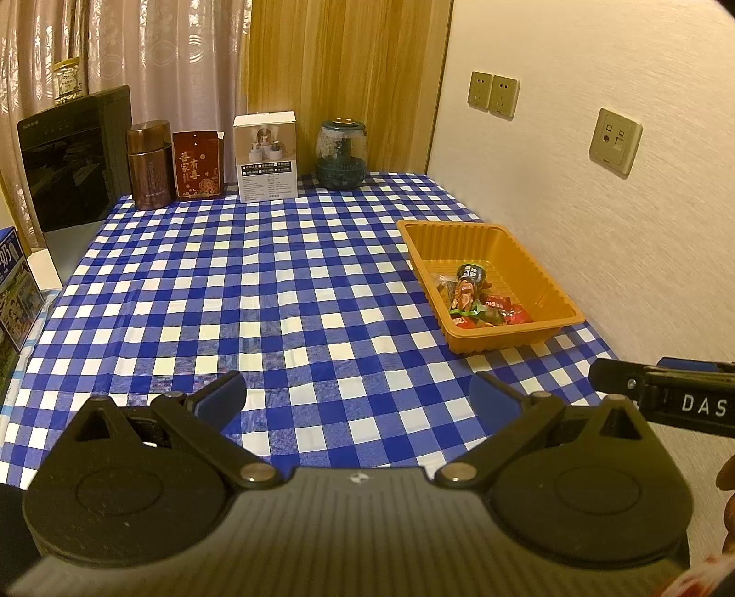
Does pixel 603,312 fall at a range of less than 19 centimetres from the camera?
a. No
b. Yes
a.
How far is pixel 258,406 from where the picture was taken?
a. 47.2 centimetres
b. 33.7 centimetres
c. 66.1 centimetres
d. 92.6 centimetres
b.
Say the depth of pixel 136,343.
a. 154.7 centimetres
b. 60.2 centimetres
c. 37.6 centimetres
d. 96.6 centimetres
c.
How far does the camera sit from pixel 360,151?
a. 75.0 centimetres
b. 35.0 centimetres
a.
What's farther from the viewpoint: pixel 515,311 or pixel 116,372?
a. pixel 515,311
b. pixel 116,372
a.
